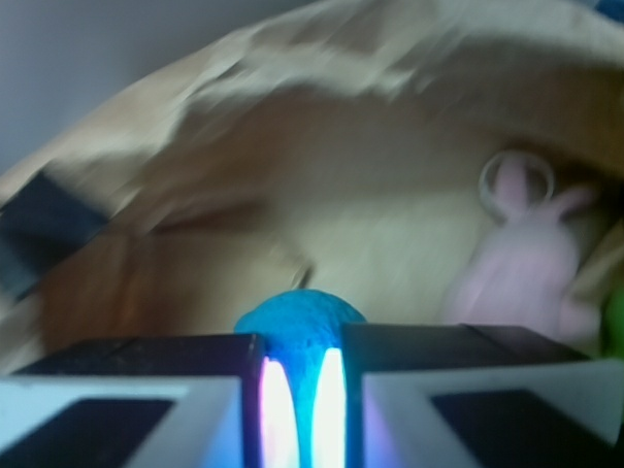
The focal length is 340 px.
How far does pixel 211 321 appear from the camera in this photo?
17.1cm

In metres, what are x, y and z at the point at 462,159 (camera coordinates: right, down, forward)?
(0.062, -0.031, 0.143)

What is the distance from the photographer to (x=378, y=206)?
0.161m

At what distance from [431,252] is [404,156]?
44 mm

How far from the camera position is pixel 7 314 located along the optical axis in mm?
80

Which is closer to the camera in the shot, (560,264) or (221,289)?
(560,264)

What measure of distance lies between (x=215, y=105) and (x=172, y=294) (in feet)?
0.422

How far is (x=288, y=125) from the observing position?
134 millimetres

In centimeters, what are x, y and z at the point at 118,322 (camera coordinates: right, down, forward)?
(-10.6, 4.8, 17.6)

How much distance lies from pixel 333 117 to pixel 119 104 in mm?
76

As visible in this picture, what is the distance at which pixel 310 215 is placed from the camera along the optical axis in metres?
0.168

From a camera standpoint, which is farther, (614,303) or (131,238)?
(131,238)

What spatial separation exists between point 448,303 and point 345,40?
4.52 inches

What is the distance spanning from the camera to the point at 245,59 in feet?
0.248

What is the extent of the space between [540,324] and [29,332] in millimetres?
164

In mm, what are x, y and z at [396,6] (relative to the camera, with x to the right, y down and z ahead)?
(17, -45, 66)

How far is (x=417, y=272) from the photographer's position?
0.507 feet

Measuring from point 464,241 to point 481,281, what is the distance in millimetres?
28

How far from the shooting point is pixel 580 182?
0.130m

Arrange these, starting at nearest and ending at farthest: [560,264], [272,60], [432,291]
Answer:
1. [272,60]
2. [560,264]
3. [432,291]

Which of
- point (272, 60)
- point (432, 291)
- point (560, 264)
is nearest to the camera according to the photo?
point (272, 60)

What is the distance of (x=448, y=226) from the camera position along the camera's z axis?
153 mm
